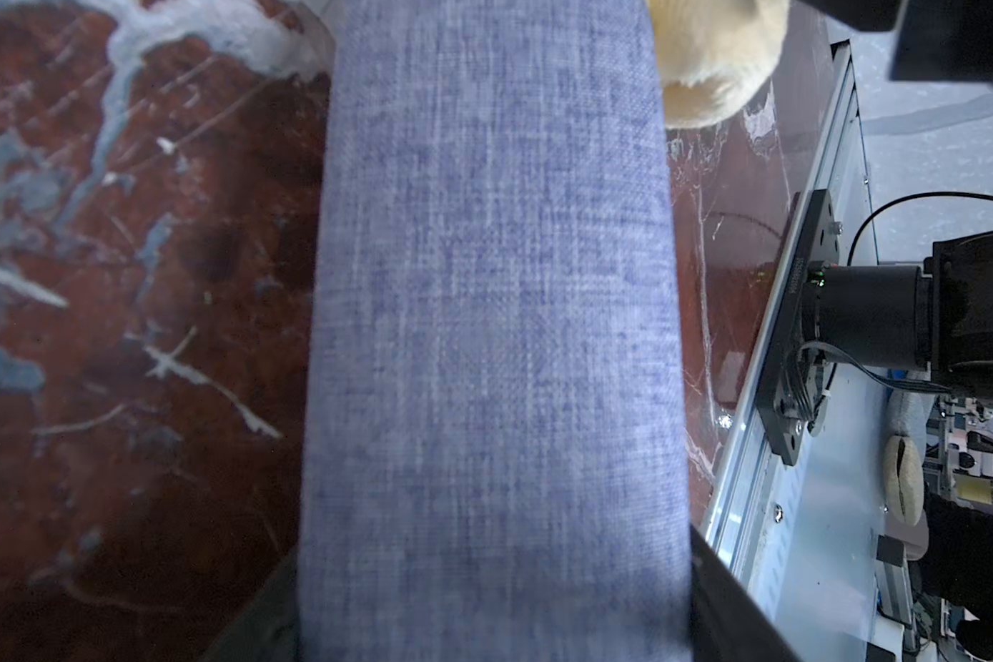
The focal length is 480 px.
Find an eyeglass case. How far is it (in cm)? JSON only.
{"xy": [487, 294], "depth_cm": 7.1}
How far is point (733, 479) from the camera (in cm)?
26.0
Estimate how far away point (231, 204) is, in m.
0.087
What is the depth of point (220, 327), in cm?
8.5
